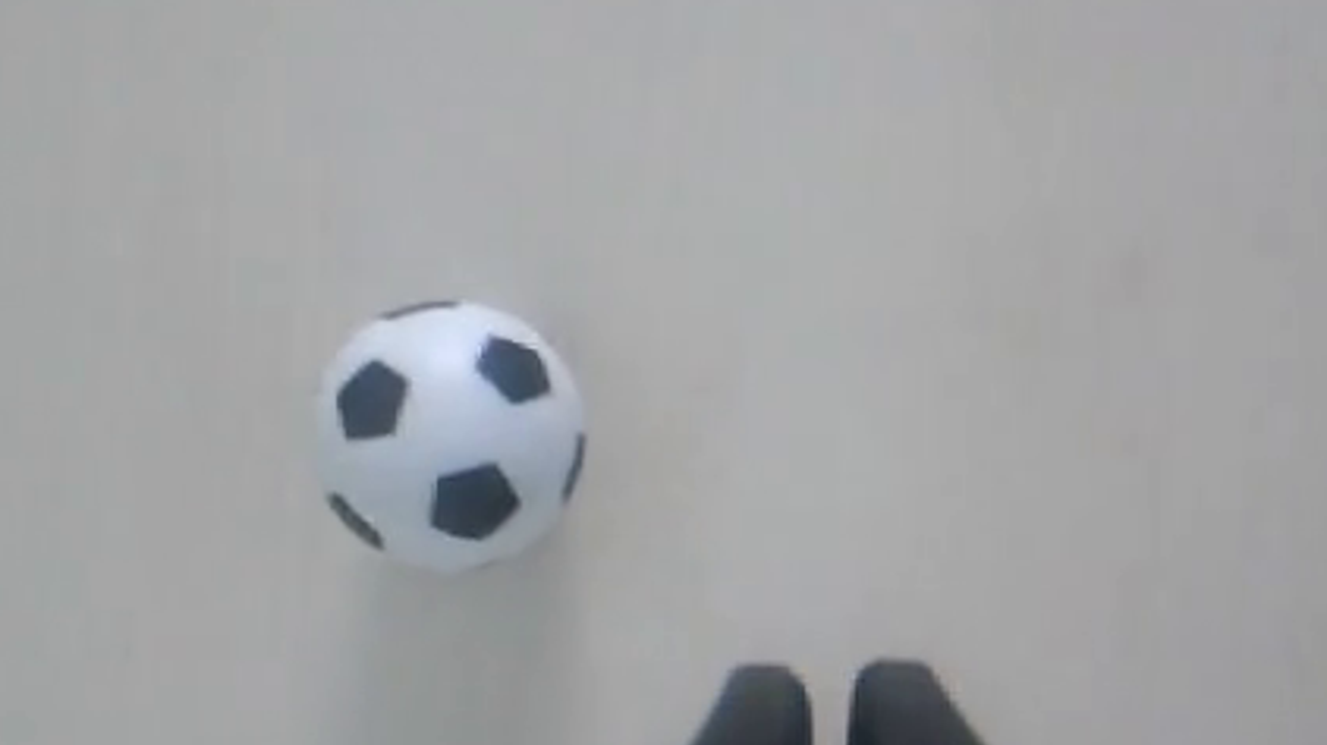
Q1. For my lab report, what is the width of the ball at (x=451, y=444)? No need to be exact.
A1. 3 cm

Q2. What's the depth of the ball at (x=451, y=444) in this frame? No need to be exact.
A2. 18 cm

